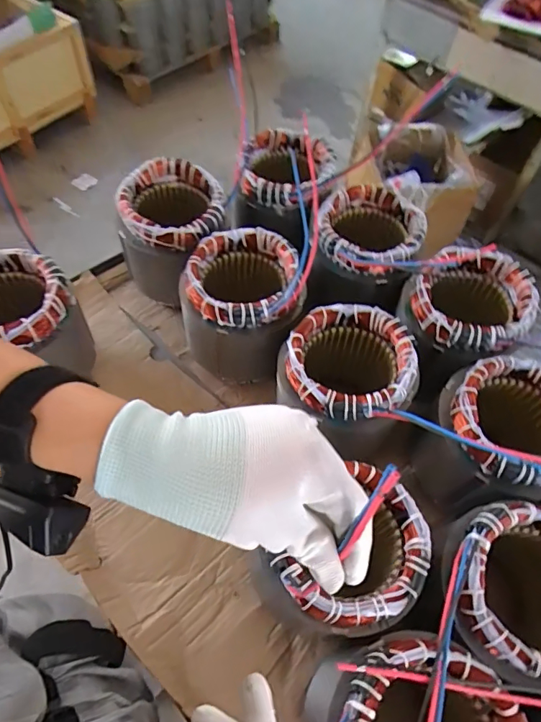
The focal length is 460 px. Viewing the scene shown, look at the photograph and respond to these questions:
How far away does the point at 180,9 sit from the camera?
1982 millimetres

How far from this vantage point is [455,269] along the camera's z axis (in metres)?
0.601

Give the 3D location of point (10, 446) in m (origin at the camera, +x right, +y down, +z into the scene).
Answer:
(-0.139, 0.046, 0.240)

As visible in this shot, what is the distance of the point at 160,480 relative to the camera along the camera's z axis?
232 millimetres

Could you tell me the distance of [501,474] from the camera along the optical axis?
0.442 m

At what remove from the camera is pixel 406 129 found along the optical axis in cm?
176.4

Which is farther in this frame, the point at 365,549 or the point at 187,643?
the point at 187,643

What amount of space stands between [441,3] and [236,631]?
1900mm

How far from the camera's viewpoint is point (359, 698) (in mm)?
322

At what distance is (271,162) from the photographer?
723 mm

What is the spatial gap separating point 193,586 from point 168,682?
3.76 inches

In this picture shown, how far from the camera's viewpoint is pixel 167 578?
1.625ft

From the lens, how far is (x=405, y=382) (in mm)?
490

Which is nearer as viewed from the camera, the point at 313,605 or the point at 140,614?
the point at 313,605

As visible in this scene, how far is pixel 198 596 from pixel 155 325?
1.302 ft

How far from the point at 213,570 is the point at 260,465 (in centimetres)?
33.9

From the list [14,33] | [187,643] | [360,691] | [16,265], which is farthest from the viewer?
[14,33]

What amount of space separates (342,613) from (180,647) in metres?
0.195

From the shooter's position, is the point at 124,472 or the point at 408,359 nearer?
the point at 124,472

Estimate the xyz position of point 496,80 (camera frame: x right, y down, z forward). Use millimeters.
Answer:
(760, -937, 1653)

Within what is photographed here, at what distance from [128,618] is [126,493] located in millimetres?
300

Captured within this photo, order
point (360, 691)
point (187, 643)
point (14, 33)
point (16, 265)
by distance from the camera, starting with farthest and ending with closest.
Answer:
point (14, 33), point (16, 265), point (187, 643), point (360, 691)

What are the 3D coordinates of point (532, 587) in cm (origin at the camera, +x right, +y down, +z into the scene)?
(29.8, 25.9, 51.5)
